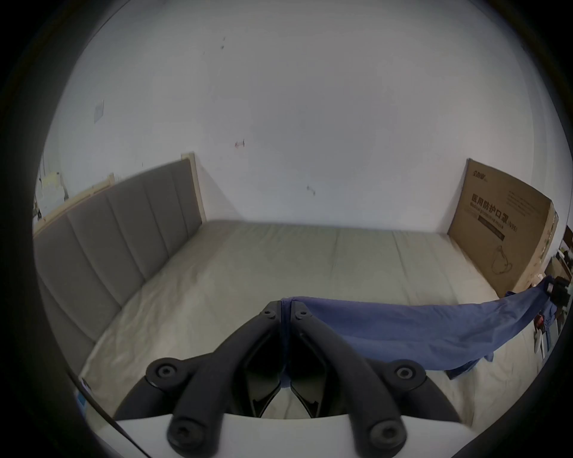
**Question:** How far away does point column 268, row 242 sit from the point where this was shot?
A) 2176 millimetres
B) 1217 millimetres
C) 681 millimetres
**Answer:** C) 681 millimetres

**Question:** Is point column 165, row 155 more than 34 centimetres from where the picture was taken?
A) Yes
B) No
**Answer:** A) Yes

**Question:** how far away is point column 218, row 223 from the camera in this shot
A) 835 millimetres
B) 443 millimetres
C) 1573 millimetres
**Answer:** A) 835 millimetres

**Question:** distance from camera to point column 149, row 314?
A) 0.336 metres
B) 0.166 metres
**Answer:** A) 0.336 metres

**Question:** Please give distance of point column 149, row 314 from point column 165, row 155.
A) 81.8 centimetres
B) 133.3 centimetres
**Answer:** A) 81.8 centimetres

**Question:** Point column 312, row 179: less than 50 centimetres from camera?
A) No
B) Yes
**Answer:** A) No

